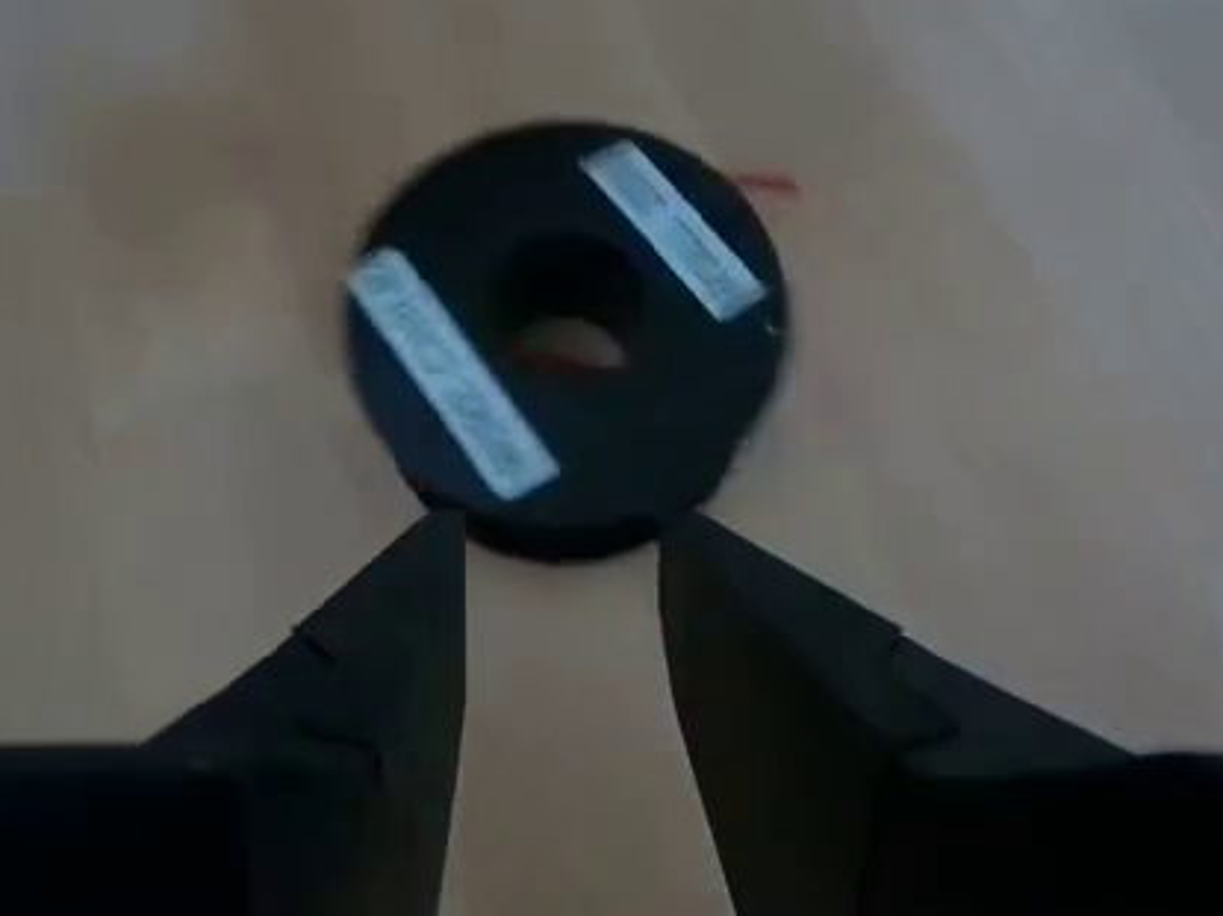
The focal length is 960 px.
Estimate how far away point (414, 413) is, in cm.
13.9
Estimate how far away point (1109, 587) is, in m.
0.15
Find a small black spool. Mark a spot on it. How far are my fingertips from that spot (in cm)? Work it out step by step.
Where the fingertips would meet: at (566, 555), depth ≈ 10.9 cm
Small black spool: at (520, 242), depth ≈ 14.7 cm
Forward = object depth - fingertip depth = 14.7 - 10.9 = 3.8 cm
Right of the fingertips ≈ -0.3 cm
Down from the fingertips ≈ -4.1 cm
Distance = √(forward² + right² + down²) = √(3.8² + (-0.3)² + (-4.1)²) = 5.6 cm
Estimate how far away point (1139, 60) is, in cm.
18.6
